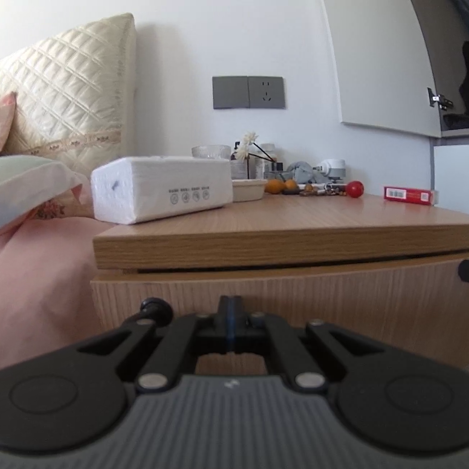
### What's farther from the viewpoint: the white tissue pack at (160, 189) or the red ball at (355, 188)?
The red ball.

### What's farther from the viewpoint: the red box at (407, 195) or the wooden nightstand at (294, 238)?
The red box.

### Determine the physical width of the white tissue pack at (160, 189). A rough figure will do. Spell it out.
Two inches.

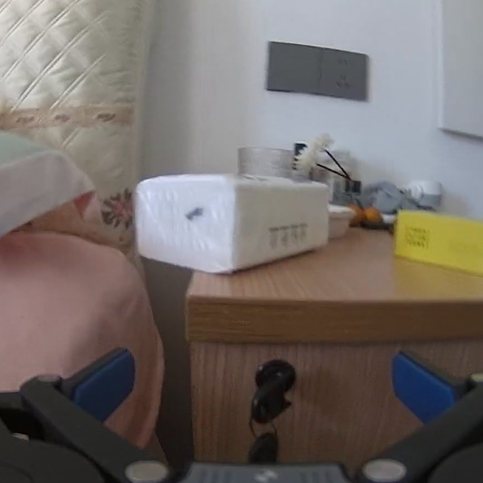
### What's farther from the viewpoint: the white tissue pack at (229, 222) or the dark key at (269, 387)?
The white tissue pack.

